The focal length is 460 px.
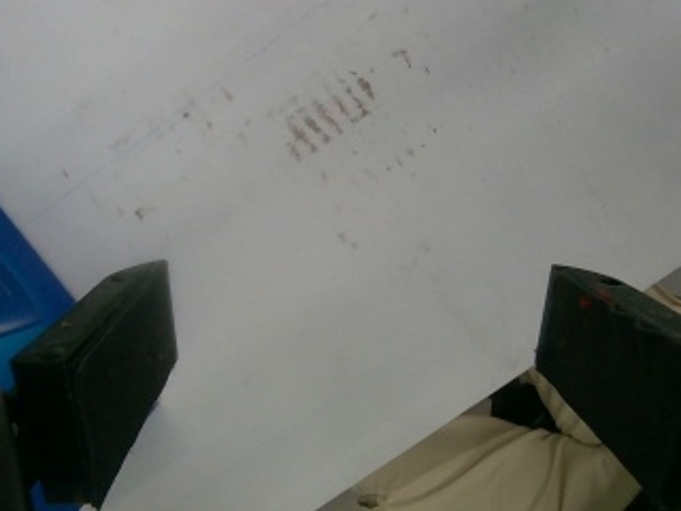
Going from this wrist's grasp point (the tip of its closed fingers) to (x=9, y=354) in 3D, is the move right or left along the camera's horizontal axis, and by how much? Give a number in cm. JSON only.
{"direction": "left", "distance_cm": 17.8}

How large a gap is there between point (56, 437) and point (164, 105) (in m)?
0.295

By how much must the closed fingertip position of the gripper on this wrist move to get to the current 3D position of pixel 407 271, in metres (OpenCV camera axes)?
(0.048, 0.004, 0.238)

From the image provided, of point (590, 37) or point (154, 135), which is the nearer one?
point (154, 135)

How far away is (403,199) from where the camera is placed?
0.346 m

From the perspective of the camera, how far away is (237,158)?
32.7 cm

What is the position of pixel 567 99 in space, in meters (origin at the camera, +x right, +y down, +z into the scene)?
(0.166, -0.115, 0.350)

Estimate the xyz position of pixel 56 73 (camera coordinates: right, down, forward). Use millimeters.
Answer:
(-194, -125, 301)

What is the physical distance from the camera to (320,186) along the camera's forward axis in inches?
13.30

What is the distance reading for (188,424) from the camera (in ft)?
1.119

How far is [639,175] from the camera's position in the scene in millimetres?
368

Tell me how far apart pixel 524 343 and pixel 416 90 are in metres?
0.211

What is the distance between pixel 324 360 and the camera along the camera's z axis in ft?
1.152

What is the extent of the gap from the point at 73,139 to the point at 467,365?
0.334 meters

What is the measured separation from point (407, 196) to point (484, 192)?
0.058m

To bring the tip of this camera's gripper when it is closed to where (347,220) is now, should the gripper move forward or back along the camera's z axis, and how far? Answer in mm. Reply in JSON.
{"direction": "forward", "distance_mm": 229}

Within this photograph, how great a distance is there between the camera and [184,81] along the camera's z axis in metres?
0.315

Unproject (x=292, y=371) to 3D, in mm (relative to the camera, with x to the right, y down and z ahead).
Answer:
(-37, 88, 349)

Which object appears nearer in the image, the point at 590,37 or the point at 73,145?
the point at 73,145

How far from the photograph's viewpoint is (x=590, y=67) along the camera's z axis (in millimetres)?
349

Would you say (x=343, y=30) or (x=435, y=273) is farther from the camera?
(x=435, y=273)

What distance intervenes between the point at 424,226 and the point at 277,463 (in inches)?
8.39

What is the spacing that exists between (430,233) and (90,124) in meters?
0.256

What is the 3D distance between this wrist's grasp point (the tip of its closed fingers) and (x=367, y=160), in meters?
0.239

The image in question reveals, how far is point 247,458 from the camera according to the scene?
35.0cm
